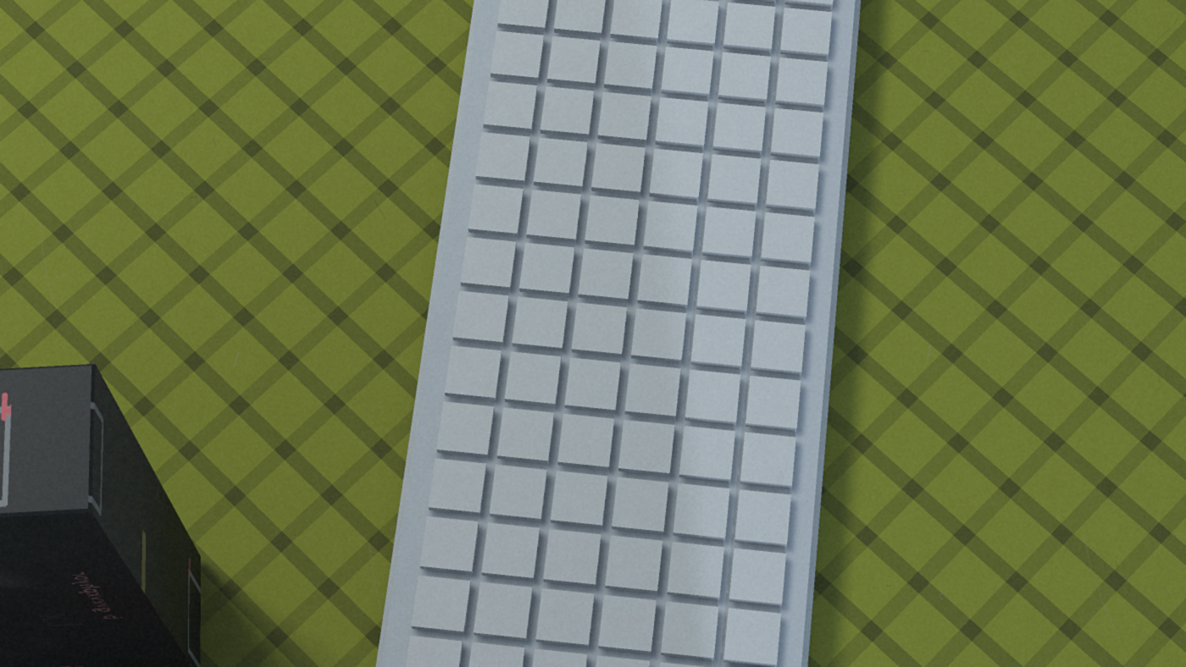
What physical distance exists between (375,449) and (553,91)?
133 mm

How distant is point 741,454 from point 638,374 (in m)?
0.041

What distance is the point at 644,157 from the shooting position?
0.796m

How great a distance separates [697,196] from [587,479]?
0.338 ft

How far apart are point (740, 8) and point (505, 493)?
18.7 cm

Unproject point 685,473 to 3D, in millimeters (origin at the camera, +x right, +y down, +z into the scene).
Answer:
(29, 43, 755)

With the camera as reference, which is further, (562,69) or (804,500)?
(562,69)

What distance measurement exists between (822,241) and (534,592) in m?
0.149

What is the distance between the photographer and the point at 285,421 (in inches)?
30.79

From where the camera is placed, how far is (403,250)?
80.4 cm

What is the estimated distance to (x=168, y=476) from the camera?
775 mm

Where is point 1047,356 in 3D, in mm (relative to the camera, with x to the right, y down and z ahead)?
(147, 8, 788)

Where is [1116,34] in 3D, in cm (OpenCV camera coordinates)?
(17.9, -10.2, 83.2)

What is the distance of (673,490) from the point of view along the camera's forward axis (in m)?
0.756

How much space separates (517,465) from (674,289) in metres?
0.077

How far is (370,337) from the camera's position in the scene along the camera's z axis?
31.21 inches

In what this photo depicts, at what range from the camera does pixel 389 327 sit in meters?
0.794

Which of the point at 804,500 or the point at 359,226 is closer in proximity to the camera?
the point at 804,500

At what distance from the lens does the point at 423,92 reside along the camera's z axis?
2.710 feet

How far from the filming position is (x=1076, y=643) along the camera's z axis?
75.3 cm

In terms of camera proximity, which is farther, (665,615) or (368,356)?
(368,356)
